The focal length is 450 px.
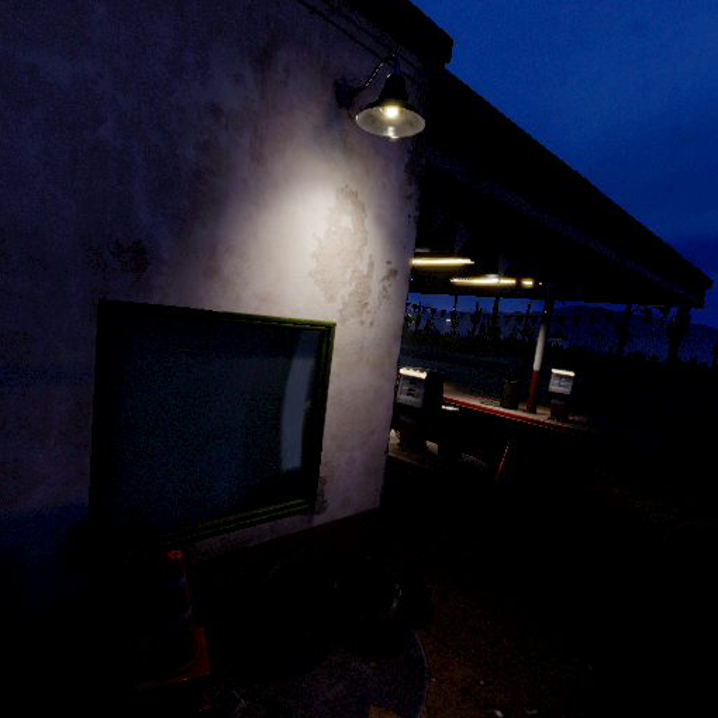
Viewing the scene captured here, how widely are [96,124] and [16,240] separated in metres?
0.72

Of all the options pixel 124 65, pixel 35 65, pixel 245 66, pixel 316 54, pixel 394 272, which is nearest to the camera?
pixel 35 65

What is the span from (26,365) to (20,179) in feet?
2.94

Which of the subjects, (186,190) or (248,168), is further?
(248,168)

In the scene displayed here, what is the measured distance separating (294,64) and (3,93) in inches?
69.1

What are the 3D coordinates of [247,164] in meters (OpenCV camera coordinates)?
(-0.73, -1.26, 2.91)

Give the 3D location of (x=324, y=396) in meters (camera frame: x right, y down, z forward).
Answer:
(-0.29, 0.30, 3.65)

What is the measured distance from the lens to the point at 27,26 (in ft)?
6.68

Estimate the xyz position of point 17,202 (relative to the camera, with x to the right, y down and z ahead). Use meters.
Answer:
(-1.64, -0.75, 2.09)

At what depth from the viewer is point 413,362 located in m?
28.3

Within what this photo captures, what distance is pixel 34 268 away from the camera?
217 centimetres

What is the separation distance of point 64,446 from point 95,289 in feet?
2.88

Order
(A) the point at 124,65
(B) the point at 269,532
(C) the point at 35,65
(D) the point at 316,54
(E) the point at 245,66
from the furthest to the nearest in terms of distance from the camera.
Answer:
(B) the point at 269,532 → (D) the point at 316,54 → (E) the point at 245,66 → (A) the point at 124,65 → (C) the point at 35,65

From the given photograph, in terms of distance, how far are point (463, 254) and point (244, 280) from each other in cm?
806

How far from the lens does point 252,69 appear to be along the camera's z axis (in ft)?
9.34

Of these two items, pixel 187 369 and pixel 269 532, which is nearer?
pixel 187 369

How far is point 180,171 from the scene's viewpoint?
2.62m

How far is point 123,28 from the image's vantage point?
2313 millimetres

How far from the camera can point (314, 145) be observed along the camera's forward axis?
3.26 metres

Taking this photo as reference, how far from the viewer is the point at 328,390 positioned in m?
3.71

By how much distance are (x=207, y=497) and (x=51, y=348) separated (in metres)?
1.43

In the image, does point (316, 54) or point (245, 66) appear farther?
point (316, 54)

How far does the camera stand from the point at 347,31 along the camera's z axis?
329 cm
